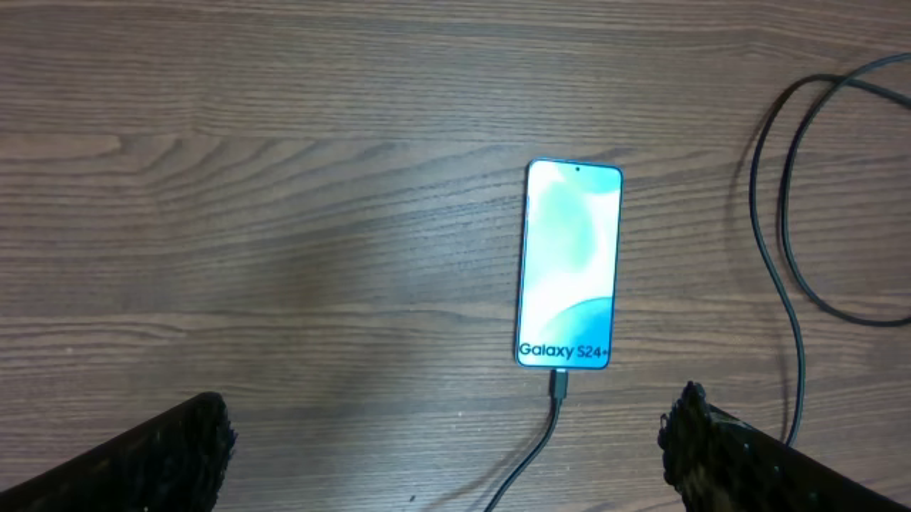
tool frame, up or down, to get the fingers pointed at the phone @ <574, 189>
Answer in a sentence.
It's down in the gripper's frame.
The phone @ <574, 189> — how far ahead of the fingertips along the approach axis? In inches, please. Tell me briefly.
10.6 in from the fingertips.
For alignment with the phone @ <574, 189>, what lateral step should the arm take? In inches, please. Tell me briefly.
Best guess: 3.5 in right.
